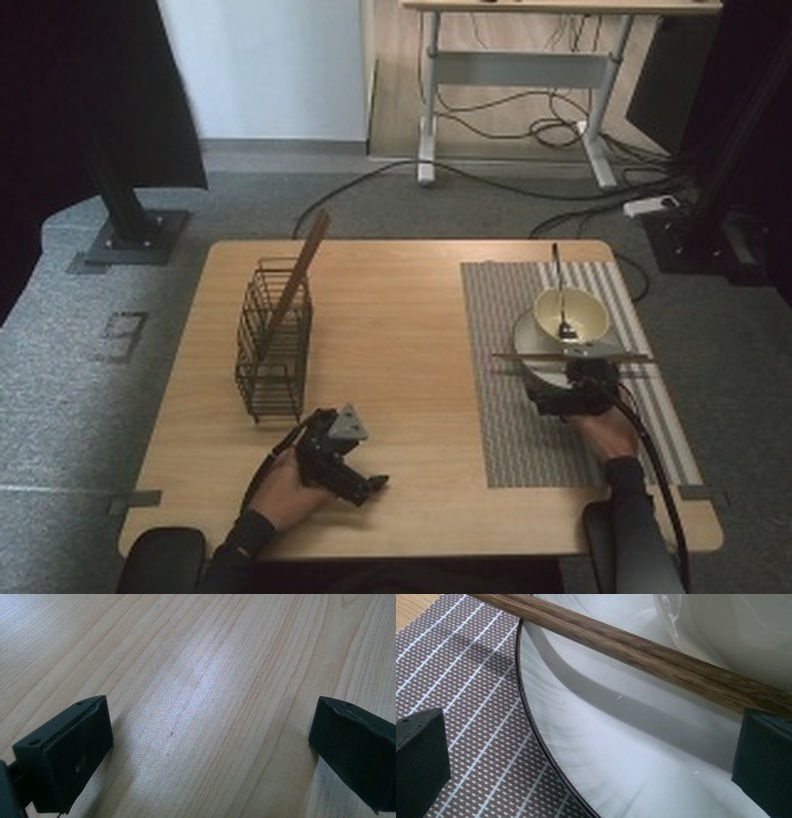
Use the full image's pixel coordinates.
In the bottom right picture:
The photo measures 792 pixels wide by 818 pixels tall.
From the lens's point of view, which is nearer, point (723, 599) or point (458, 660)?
point (723, 599)

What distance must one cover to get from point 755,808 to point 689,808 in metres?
0.02

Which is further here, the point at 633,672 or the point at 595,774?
the point at 633,672

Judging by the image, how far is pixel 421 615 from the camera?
15.2 centimetres

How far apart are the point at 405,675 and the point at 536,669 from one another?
2.81 inches

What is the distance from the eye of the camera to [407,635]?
14.2 centimetres

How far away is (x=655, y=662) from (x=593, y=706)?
0.03m

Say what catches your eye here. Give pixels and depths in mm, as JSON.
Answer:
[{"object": "mat", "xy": [444, 667], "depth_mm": 136}]

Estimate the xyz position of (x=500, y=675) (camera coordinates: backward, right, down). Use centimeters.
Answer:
(-13.6, -4.4, -1.4)

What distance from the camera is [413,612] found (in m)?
0.15

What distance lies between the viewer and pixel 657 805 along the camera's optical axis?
0.10 metres

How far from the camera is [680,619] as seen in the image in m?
0.10

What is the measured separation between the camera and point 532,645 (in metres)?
0.11

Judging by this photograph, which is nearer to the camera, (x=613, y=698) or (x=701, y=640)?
(x=701, y=640)

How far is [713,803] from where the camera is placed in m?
0.11

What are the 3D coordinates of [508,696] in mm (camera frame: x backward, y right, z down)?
(-131, -39, -4)

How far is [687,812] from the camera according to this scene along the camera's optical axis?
10.4 cm

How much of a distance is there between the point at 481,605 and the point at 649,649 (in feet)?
0.35
